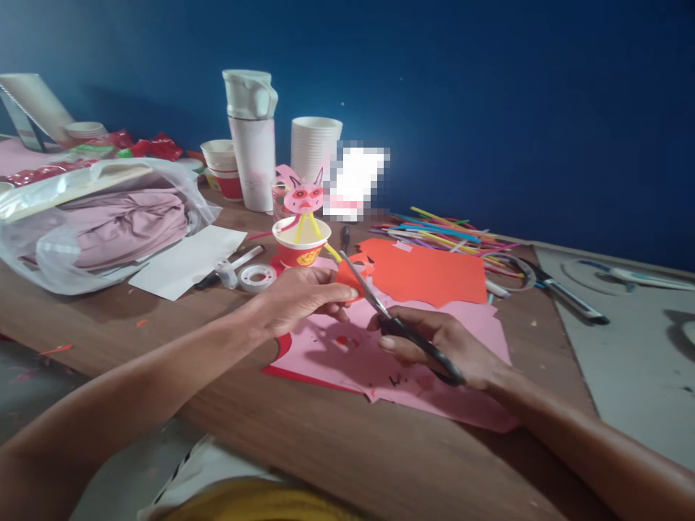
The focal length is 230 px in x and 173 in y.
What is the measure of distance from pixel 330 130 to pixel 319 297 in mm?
332

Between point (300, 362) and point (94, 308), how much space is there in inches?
10.88

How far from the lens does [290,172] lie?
0.20 meters

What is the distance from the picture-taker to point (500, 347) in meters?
0.32

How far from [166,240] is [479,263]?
0.48m

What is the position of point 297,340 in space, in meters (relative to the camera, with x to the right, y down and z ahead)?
(-0.059, 0.124, 0.258)

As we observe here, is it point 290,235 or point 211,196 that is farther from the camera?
point 211,196

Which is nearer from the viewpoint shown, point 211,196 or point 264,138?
point 264,138

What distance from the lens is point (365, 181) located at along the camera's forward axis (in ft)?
1.39

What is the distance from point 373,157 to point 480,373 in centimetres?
43.4

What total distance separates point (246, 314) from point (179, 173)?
31.9 cm

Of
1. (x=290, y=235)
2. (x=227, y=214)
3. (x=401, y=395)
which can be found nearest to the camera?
(x=401, y=395)

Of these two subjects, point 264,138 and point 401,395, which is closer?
point 401,395

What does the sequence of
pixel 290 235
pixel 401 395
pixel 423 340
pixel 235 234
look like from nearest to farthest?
pixel 423 340 → pixel 401 395 → pixel 290 235 → pixel 235 234

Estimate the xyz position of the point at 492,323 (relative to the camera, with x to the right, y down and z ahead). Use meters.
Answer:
(0.181, 0.109, 0.338)

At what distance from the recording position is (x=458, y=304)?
13.72 inches

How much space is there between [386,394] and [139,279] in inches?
13.87

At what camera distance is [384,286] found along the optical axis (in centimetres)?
34.6

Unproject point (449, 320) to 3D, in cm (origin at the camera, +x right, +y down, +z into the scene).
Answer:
(8.6, 6.9, 22.2)

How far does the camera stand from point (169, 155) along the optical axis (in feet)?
1.39

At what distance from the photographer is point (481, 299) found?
0.36m

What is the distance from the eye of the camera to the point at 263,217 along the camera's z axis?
0.41 meters

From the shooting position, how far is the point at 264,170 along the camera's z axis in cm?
35.7
